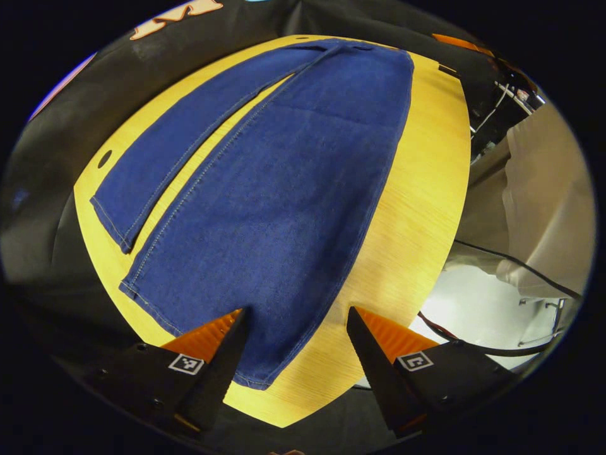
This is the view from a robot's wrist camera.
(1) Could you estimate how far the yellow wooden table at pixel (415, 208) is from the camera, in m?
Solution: In camera coordinates, the yellow wooden table at pixel (415, 208) has a depth of 0.172 meters.
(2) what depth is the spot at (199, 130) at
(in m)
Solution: Looking through the camera, the spot at (199, 130) is about 0.225 meters away.
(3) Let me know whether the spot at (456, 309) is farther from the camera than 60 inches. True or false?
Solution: False.
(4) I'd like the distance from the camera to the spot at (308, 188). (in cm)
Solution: The z-distance from the camera to the spot at (308, 188) is 18.4 centimeters.
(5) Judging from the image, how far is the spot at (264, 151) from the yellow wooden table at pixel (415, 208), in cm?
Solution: The 3D distance between the spot at (264, 151) and the yellow wooden table at pixel (415, 208) comes to 16.9 centimeters.
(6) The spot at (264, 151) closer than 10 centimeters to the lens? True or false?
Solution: False.
